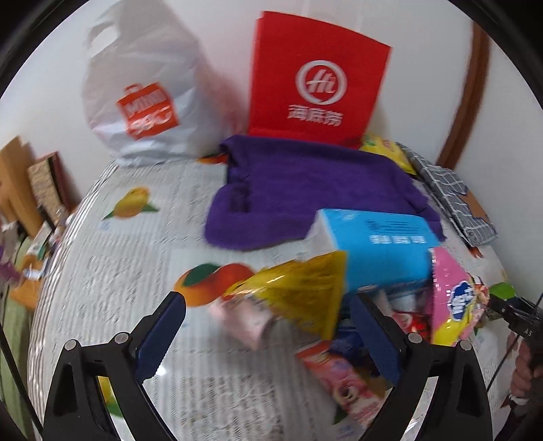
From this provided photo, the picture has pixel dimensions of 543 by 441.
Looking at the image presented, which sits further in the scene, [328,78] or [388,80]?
[388,80]

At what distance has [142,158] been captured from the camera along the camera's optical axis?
0.30 m

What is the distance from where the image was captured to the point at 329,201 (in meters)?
0.29

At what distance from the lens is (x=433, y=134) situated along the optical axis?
465 mm

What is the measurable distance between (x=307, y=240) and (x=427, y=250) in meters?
0.14

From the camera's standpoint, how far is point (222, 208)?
8.19 inches

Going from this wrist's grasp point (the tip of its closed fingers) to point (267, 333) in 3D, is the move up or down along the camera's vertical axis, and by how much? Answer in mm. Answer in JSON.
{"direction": "down", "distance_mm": 50}

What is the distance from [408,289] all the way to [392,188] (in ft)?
0.79

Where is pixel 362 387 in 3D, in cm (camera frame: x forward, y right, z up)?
(11.5, 7.2, -11.5)

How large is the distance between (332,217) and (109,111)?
14.40 inches

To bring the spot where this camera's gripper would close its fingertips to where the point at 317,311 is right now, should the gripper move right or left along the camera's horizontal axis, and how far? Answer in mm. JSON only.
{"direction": "right", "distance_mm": 37}

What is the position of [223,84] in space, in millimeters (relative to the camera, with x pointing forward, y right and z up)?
(348, -94, 319)

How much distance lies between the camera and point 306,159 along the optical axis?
14.31 inches

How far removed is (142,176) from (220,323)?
0.27m

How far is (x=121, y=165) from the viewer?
0.996 ft

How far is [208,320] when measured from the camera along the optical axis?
0.546ft

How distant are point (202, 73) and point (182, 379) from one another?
14.63 inches

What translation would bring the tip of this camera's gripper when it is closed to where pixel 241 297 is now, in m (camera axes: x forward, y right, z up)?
(0.028, -0.020, -0.014)

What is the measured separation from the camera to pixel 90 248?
0.620 feet

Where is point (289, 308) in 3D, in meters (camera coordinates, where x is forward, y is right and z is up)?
(0.142, 0.016, -0.052)

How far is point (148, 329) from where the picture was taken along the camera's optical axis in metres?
0.07

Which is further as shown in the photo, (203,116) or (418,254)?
(203,116)

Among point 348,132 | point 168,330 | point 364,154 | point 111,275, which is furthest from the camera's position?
point 364,154

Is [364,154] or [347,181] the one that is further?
[364,154]

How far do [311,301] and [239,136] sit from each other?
0.30m

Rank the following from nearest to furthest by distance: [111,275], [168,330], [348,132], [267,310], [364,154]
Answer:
[168,330] < [267,310] < [111,275] < [348,132] < [364,154]

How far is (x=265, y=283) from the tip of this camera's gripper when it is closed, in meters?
0.01
